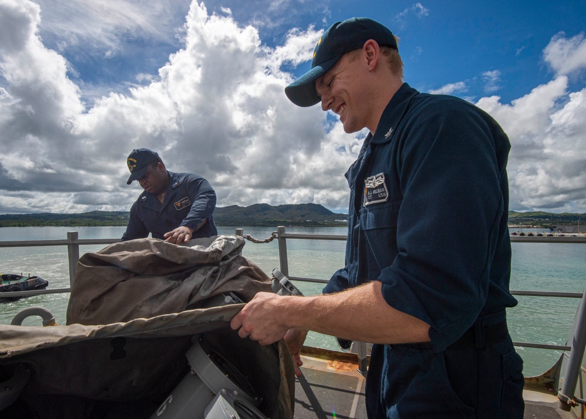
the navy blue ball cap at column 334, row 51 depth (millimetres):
812
